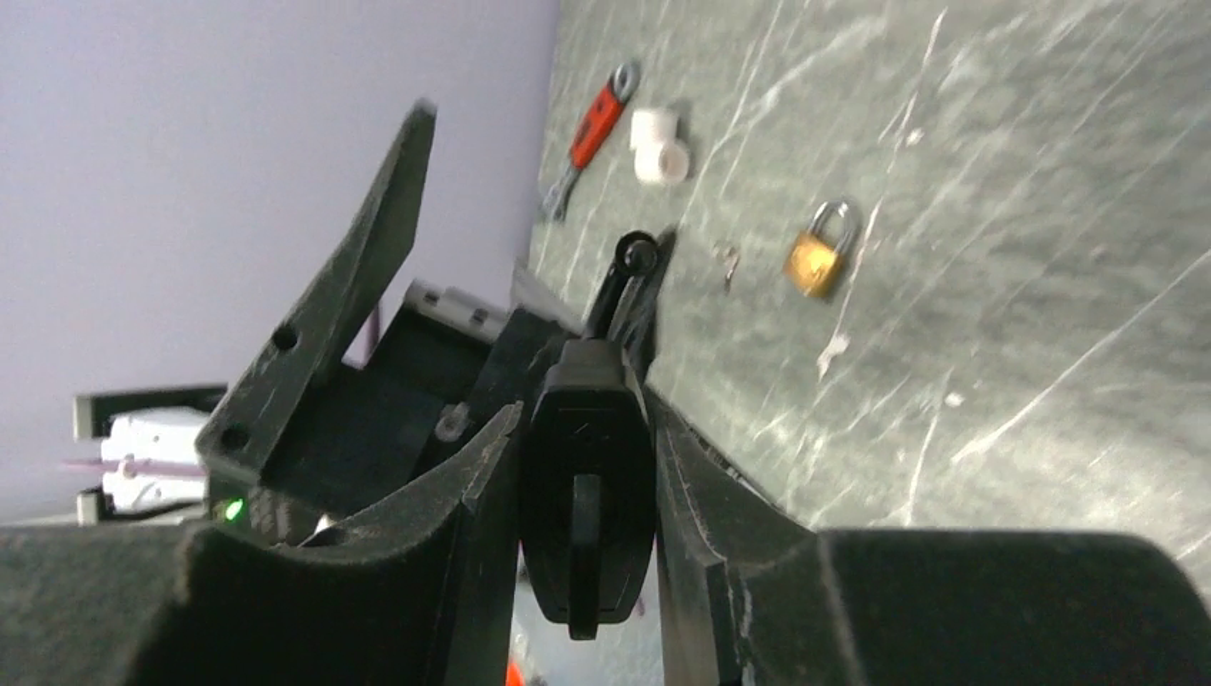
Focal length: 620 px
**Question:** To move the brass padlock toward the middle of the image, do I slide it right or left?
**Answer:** Left.

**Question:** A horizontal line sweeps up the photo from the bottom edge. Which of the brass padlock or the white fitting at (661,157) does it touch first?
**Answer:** The brass padlock.

